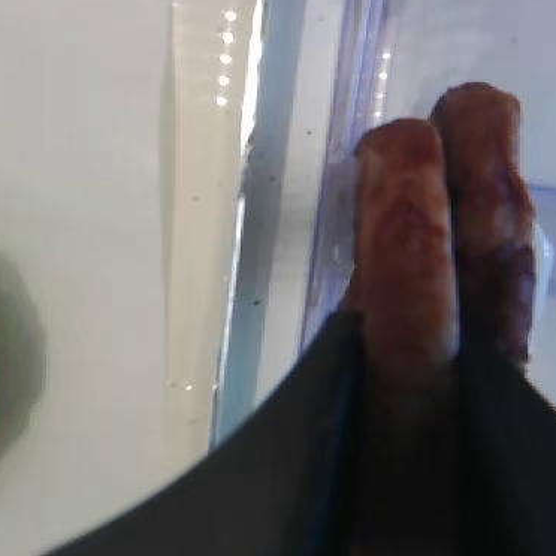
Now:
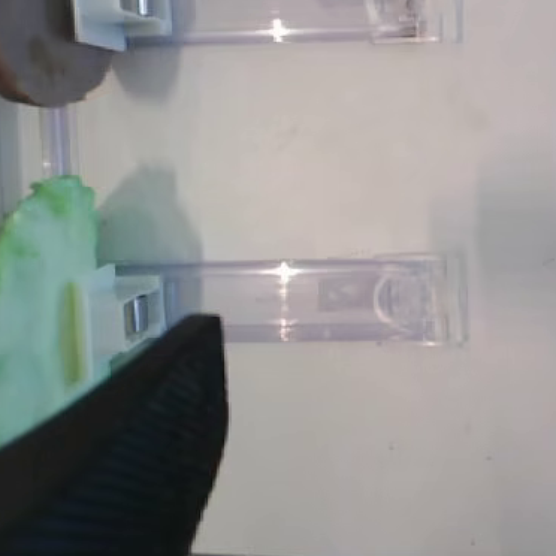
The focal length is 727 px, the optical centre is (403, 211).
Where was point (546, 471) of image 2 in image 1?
out of view
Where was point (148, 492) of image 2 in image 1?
on the gripper
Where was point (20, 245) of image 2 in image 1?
out of view
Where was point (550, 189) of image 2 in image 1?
out of view
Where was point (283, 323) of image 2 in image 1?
out of view
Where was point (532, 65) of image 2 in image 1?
out of view
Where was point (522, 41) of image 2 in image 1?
out of view
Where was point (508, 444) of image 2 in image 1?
out of view
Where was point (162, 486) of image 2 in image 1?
on the gripper
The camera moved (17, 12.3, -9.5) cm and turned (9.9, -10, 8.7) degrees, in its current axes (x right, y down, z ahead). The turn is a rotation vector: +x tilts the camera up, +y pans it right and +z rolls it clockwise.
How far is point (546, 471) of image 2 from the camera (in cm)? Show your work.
In image 1: out of view, so can't triangulate
Depth by eye ≈ 30.8 cm
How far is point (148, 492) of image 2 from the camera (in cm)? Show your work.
In image 1: it moves with the camera, so can't triangulate
Depth by eye ≈ 8.9 cm
